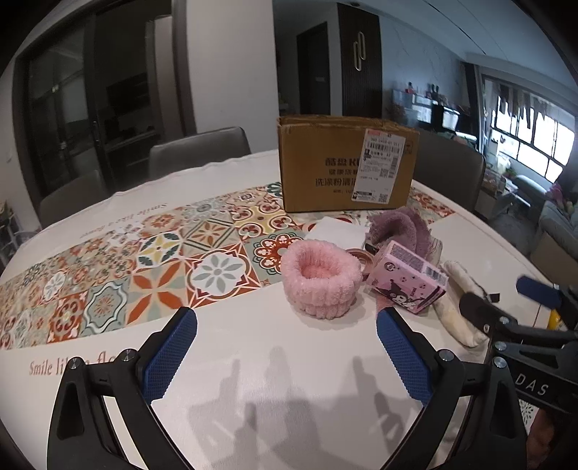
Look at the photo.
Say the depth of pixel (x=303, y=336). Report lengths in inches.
7.7 inches
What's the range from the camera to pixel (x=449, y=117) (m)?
2.596 metres
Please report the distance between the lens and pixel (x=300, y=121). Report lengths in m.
0.392 metres
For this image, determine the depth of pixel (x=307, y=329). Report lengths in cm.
20.2 centimetres
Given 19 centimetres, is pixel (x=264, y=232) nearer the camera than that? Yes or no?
no
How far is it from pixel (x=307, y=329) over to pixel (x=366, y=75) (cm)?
298.4 centimetres
